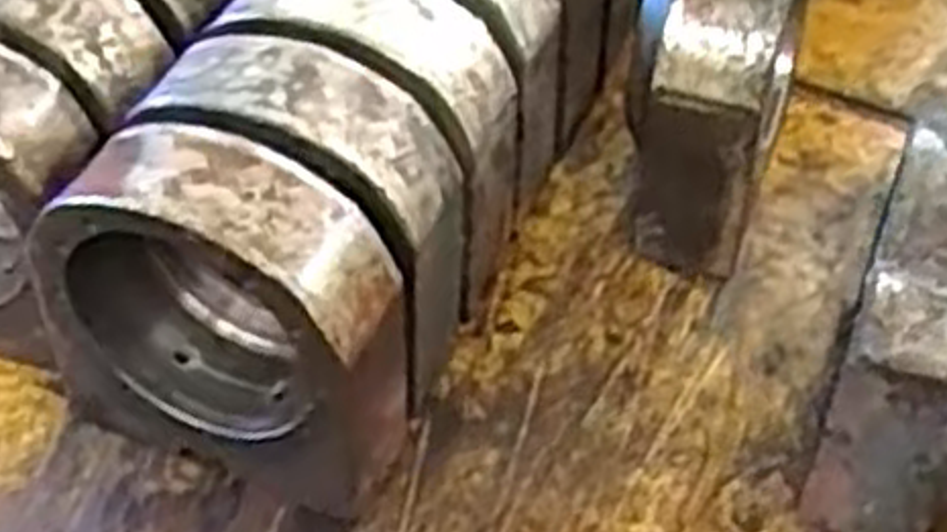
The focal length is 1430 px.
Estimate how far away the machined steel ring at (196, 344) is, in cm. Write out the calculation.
Endpoints: (238, 135), (238, 474)
Actual size: about 21.5 cm
Size in pixels = 474 - 135 = 339 px
Depth = focal length * actual size / size in pixels = 1430 * 21.5 / 339 = 90.7 cm
